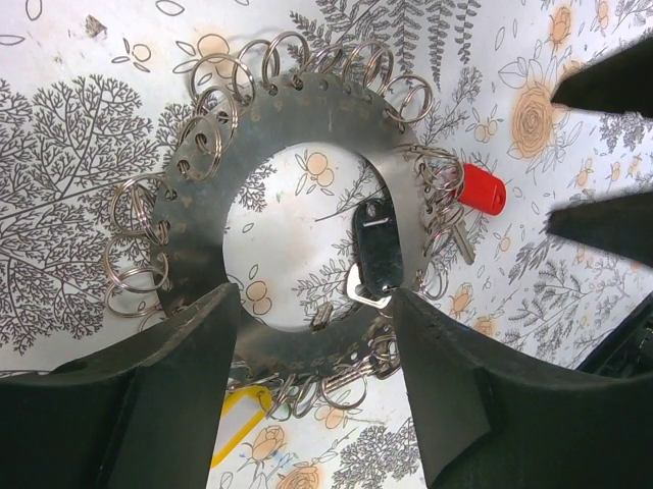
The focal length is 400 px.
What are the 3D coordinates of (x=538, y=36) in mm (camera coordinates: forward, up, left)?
(226, 122, -126)

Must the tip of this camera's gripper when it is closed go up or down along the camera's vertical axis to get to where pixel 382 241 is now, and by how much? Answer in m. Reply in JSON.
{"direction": "up", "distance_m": 0.021}

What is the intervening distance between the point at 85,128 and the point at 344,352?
0.148 m

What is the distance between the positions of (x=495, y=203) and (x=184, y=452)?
20.5cm

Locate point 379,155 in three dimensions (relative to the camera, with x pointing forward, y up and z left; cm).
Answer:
(18.7, 4.3, -2.8)

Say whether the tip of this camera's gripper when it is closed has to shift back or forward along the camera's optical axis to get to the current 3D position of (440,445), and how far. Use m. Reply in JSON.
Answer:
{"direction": "back", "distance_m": 0.056}

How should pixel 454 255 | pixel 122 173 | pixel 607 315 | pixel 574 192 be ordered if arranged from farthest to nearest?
pixel 607 315 > pixel 574 192 > pixel 454 255 > pixel 122 173

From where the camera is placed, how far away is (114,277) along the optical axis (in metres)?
0.143

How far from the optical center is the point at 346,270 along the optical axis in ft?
0.640

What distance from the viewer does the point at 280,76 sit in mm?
156

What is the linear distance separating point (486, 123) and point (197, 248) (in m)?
0.170

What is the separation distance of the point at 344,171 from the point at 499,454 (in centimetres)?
13.7

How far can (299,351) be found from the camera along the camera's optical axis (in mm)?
189

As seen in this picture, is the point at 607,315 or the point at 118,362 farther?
the point at 607,315

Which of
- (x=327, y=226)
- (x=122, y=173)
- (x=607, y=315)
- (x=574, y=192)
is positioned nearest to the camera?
(x=122, y=173)

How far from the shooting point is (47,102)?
121mm

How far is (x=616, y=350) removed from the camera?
1.236 feet

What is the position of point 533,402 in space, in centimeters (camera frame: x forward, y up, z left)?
(5.3, -2.1, -2.9)

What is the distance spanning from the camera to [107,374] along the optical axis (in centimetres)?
6.8

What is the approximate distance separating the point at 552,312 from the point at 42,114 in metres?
0.337

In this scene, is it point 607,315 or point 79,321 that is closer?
point 79,321

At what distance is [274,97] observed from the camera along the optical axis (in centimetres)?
15.6

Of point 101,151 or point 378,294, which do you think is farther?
point 378,294

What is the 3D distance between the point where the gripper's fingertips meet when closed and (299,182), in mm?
51

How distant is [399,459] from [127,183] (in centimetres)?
22.8

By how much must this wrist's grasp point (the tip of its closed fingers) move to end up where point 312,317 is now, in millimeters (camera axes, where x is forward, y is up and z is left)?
(42, -15, 1)

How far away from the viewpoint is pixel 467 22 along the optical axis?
19.7cm
